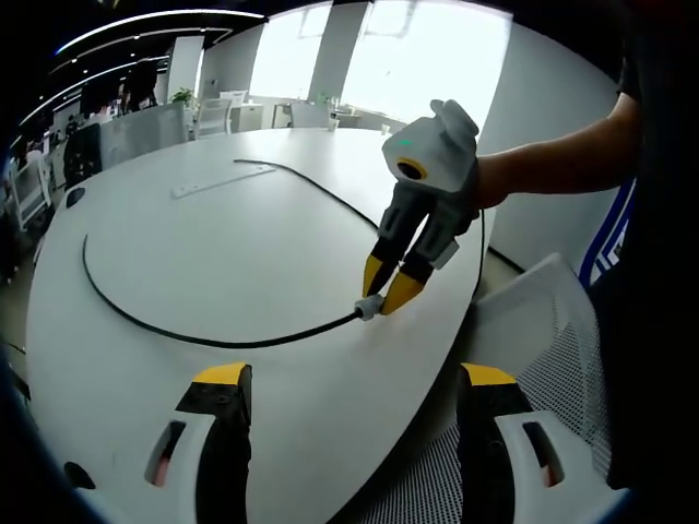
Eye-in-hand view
Looking at this photo, what's the depth of the spot at pixel column 314, row 162?
(A) 149 centimetres
(B) 307 centimetres
(C) 72 centimetres
Answer: (C) 72 centimetres
How far away does the spot at pixel column 253, row 104 sit from the point where this was shot?
(A) 74 centimetres
(B) 115 centimetres
(C) 279 centimetres
(D) 179 centimetres
Answer: (C) 279 centimetres
Of the spot at pixel column 291, row 405 and the spot at pixel column 170, row 152, which sits deeper in the scene?
(A) the spot at pixel column 170, row 152
(B) the spot at pixel column 291, row 405
Answer: (A) the spot at pixel column 170, row 152
